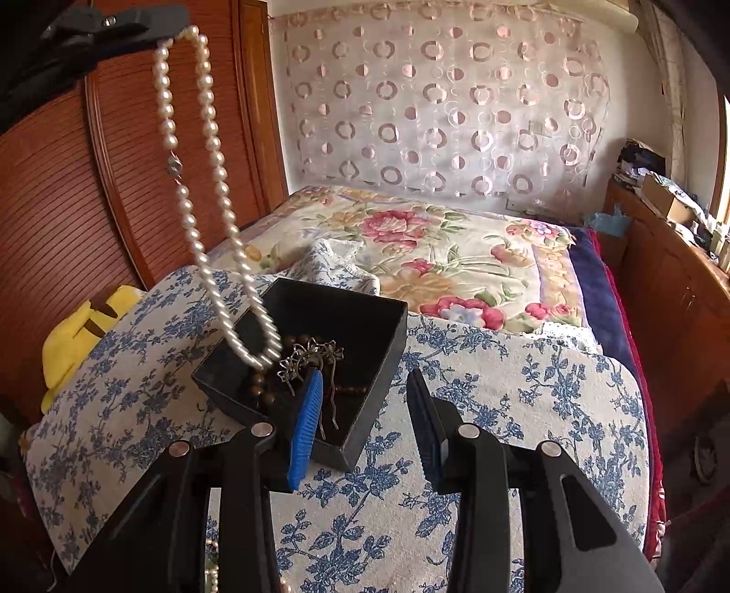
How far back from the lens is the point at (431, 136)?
159.5 cm
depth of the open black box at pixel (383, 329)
23.4 cm
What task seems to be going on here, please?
Moving jewellery into or out of a box
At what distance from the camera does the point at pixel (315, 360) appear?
23.3 cm
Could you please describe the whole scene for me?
A pearl-like necklace hangs from a dark gripper at the upper left, over an open black box holding brown beads and a silvery ornament. The box sits on a bed with floral covers, and two more gripper jaws reach in from the bottom. Reddish-brown wooden panels, a patterned hanging on the far wall and a cluttered wooden cabinet surround the bed.
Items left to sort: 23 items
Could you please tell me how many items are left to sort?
23 items
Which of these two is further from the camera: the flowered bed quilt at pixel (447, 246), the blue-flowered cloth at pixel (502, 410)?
the flowered bed quilt
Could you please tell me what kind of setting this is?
It looks like a bedroom, with things laid out on a bed.
